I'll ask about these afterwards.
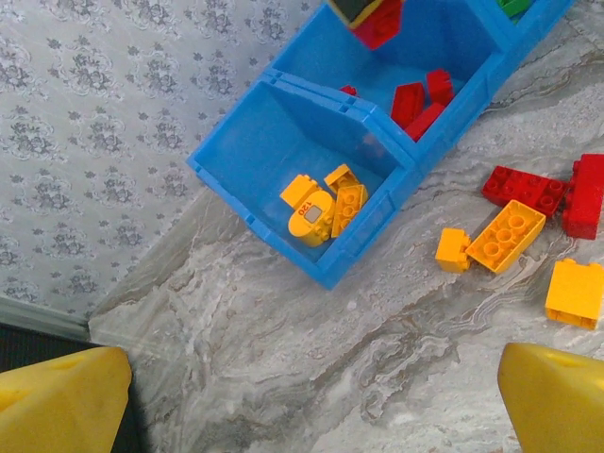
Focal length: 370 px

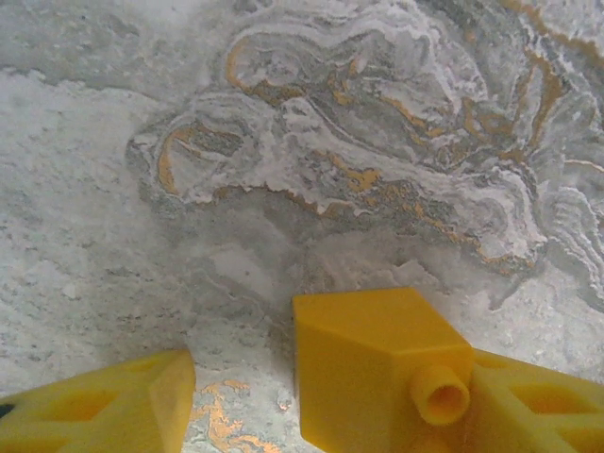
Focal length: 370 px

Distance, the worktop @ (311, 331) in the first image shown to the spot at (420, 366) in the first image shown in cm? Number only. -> 12.1
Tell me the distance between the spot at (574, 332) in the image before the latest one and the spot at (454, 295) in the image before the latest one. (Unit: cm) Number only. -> 9.3
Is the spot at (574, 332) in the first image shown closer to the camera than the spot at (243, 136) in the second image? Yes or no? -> no
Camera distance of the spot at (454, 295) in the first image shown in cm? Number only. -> 34.0
